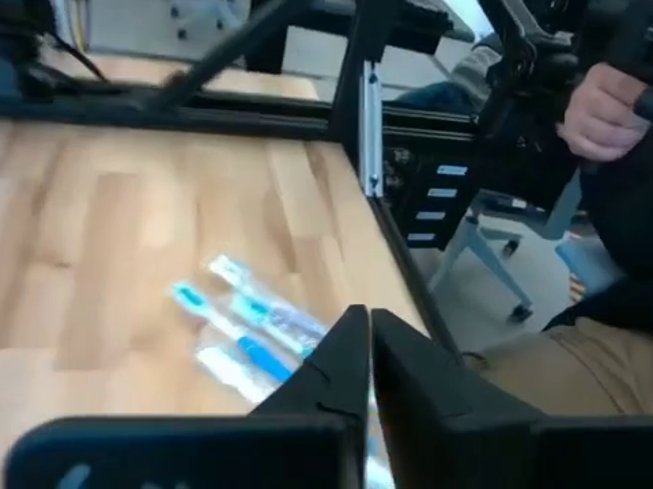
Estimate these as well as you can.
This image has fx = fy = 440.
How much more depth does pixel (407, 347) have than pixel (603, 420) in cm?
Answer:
4.6 centimetres
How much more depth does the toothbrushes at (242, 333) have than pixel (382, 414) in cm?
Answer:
23.6 centimetres
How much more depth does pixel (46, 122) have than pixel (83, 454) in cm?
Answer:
42.6 centimetres
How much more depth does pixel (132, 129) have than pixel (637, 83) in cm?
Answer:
7.3 centimetres
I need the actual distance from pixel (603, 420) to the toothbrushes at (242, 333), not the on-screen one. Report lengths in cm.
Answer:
30.7 centimetres
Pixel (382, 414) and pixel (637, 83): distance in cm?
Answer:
46.9 centimetres
